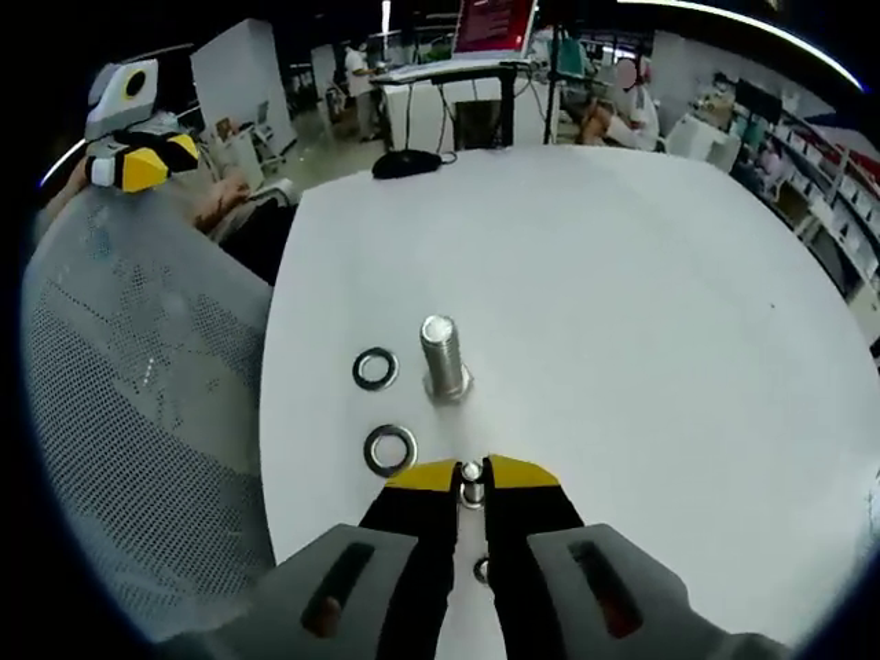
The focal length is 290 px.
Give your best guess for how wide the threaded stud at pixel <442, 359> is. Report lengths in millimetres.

19 mm

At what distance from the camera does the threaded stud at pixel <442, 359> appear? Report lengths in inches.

6.1 in

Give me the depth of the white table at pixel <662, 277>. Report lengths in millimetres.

261 mm

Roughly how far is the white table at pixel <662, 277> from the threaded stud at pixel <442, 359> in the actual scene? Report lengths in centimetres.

26.4 cm

